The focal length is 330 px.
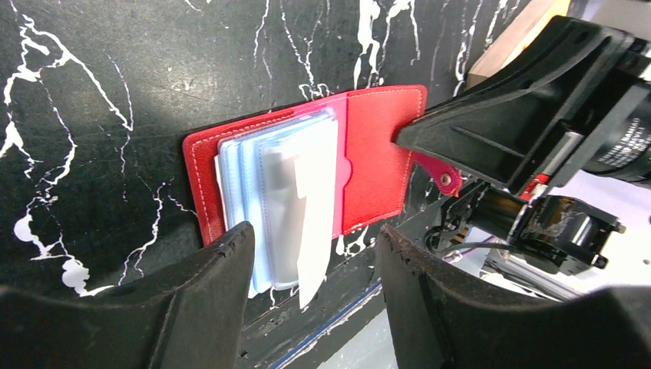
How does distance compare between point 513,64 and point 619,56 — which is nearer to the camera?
point 619,56

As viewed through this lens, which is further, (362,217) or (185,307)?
(362,217)

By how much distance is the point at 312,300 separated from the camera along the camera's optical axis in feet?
0.881

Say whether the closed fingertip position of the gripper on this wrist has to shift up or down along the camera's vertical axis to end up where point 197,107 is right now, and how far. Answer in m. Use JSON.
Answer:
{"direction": "up", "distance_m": 0.051}

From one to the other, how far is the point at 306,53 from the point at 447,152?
0.390 ft

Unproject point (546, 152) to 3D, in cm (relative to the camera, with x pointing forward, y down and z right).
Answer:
(19.5, -2.1, 13.5)

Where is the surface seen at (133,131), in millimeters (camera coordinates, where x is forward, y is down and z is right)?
(122, -21, -69)

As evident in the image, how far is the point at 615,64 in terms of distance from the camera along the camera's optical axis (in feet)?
0.568

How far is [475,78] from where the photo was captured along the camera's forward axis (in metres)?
0.299

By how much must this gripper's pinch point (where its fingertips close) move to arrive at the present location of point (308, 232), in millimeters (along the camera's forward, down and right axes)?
(36, 7, -4)

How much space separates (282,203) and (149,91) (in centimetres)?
7.7

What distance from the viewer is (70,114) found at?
107 millimetres

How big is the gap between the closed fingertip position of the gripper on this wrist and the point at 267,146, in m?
0.043

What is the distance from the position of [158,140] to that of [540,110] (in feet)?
0.686

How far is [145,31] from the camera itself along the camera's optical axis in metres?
0.112

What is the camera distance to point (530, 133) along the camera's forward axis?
8.05 inches

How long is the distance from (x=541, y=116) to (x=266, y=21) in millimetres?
169

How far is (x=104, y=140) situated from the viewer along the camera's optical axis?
0.382ft

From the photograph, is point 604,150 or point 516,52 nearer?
point 604,150

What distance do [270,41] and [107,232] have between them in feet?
0.344

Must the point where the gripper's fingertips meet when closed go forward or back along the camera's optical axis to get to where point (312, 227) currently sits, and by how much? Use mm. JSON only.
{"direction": "forward", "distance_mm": 40}

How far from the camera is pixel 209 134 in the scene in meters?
0.143

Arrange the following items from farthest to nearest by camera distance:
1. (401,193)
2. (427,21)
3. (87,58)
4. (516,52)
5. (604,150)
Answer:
(516,52) → (401,193) → (427,21) → (604,150) → (87,58)

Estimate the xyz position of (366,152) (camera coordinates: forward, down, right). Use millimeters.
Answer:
(222, -23, 31)

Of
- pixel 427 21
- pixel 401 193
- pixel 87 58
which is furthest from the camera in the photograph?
pixel 401 193

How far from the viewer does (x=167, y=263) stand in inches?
6.13

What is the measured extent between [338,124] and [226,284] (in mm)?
123
